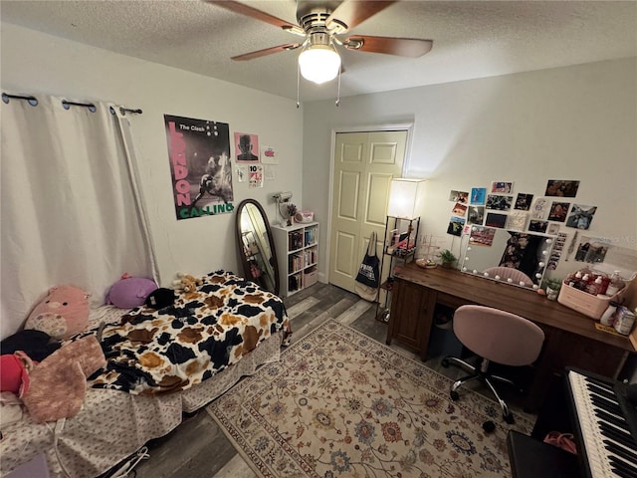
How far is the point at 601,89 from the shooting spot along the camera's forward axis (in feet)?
5.39

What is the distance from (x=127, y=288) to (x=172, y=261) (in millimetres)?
446

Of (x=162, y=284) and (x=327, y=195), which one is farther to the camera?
(x=327, y=195)

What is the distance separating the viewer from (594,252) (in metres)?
1.80

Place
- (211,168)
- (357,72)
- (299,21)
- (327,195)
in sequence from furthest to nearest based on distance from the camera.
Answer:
(327,195) > (211,168) > (357,72) > (299,21)

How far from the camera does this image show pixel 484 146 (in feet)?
6.93

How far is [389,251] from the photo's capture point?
2.63 m

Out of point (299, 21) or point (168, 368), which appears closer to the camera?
point (299, 21)

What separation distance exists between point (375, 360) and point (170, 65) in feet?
9.61

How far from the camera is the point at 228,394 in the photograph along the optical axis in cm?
187

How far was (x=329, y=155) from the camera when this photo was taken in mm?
3078

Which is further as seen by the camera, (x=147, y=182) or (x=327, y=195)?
(x=327, y=195)

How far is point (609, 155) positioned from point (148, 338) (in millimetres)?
3254

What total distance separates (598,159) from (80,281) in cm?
366

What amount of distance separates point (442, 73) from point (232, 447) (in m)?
2.93

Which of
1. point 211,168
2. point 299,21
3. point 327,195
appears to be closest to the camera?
point 299,21

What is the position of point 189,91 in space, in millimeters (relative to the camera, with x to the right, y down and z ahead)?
(-1102, -1264, 2203)

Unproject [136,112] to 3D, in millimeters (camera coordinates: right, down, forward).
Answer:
(-1351, -944, 1917)

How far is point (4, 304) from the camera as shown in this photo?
1.55 meters

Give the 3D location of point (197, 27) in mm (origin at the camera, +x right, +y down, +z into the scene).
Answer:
(-658, -1151, 1402)

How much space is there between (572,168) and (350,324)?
2.19 metres

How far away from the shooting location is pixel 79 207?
175cm

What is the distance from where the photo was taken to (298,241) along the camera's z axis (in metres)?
3.20
